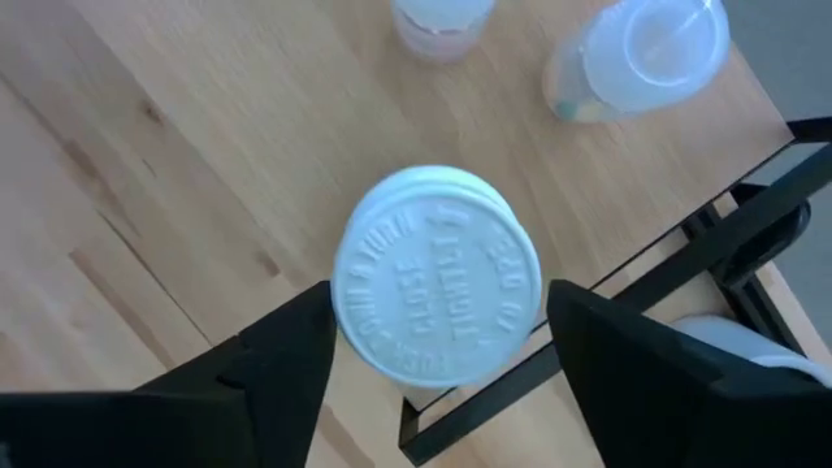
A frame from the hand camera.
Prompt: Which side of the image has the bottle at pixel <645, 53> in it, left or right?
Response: right

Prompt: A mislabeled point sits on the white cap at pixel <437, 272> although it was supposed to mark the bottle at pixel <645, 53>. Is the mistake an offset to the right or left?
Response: left

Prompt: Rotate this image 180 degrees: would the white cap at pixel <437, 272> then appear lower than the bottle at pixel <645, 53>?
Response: no

